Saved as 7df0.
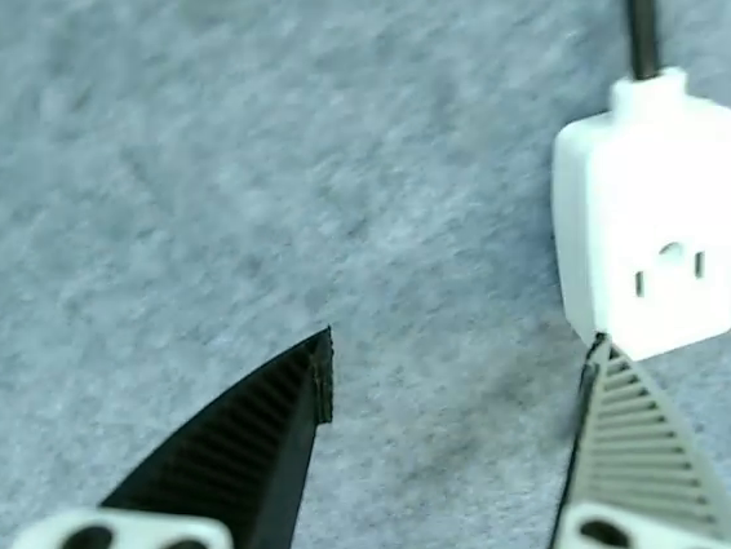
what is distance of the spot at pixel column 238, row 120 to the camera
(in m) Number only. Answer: 0.107
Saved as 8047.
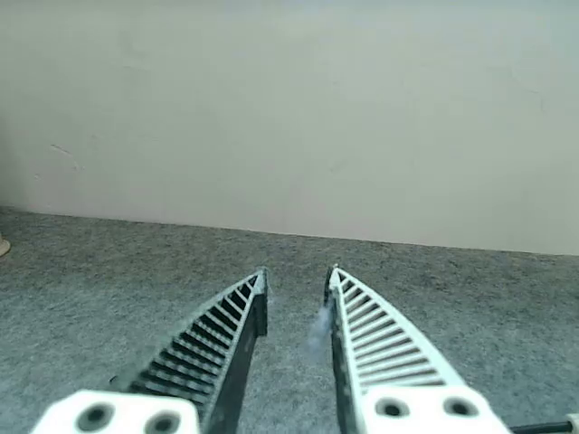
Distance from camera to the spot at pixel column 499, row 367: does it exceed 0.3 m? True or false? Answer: False
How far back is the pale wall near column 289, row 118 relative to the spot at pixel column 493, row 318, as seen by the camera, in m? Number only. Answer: 0.068
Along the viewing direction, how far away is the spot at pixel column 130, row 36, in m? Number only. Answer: 0.344
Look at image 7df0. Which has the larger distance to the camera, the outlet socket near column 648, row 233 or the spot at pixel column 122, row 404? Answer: spot at pixel column 122, row 404
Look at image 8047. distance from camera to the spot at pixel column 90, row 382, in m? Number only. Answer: 0.239
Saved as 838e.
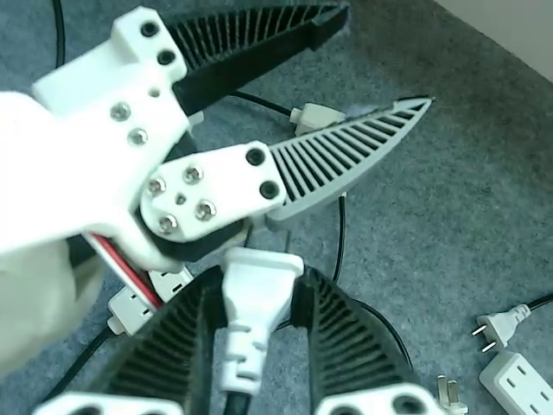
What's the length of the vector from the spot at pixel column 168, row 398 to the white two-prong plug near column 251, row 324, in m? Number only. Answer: 0.035
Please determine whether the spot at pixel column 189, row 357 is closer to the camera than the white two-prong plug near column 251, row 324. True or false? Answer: True
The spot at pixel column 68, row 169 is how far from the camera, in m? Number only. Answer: 0.091
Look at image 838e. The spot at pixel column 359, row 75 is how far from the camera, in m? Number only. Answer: 0.333
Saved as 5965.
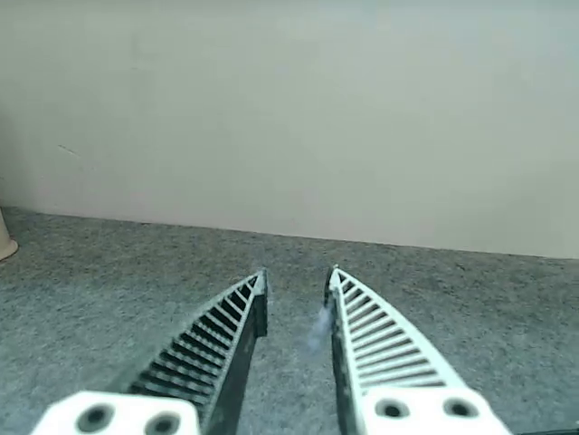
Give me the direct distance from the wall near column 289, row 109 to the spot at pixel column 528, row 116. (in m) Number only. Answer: 0.187
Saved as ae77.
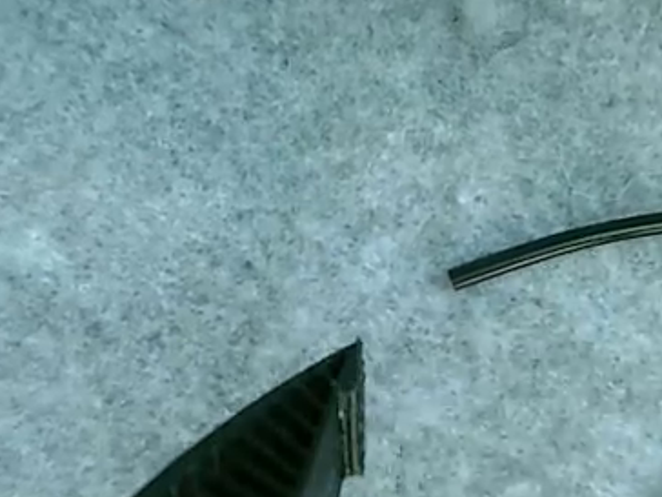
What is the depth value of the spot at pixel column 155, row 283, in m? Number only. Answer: 0.146
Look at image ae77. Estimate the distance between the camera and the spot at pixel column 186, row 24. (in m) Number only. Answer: 0.136
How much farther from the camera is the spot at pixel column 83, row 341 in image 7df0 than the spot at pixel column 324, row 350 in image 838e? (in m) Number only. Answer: 0.042
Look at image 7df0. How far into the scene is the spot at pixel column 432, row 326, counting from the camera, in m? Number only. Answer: 0.141
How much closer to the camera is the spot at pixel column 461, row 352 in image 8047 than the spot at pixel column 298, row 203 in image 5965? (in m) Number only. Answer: 0.129
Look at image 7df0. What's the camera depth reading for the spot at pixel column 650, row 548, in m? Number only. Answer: 0.071
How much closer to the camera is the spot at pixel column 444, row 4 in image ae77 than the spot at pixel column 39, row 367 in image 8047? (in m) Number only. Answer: 0.114
